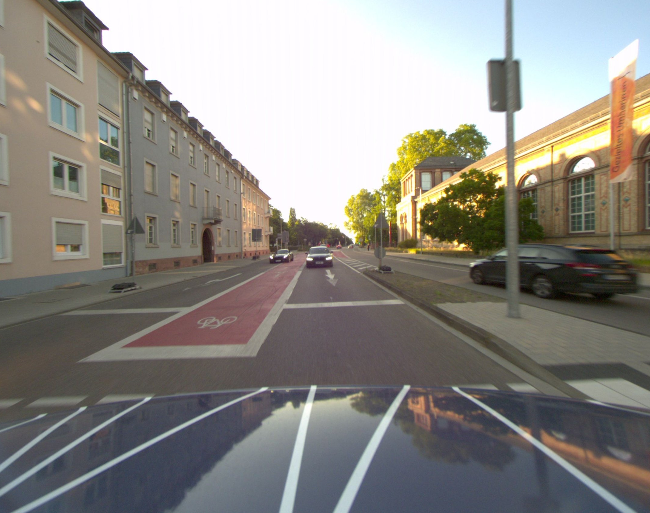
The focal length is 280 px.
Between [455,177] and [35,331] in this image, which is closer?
[35,331]

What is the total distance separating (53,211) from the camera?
10513 mm

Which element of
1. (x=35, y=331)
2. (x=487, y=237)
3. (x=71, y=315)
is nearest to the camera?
(x=35, y=331)

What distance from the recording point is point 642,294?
5754 mm

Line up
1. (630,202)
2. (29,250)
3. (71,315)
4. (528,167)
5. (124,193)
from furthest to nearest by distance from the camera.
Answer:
(528,167), (630,202), (124,193), (29,250), (71,315)

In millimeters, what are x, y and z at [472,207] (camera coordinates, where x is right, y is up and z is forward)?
(14903, 5032, 28491)

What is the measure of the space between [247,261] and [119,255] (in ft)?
55.5

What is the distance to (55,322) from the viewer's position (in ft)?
21.4

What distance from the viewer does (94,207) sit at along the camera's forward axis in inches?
494

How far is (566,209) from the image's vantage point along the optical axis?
2262 centimetres

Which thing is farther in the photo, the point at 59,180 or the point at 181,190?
the point at 181,190

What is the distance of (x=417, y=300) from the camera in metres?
7.34

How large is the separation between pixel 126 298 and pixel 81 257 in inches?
189

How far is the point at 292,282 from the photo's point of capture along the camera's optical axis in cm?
1280

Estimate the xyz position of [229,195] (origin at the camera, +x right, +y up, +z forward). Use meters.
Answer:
(-11.19, 7.14, 31.36)

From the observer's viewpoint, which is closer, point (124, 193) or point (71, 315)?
point (71, 315)

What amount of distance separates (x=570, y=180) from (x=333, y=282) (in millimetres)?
22691

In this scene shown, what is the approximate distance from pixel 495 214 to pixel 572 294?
18.8 m

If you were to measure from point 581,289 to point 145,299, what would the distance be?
12.5 m

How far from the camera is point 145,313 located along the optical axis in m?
7.36

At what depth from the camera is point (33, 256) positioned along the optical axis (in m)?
9.78

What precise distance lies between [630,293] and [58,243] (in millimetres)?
17821

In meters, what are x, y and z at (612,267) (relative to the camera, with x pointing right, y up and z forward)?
(6.09, -0.22, 6.13)
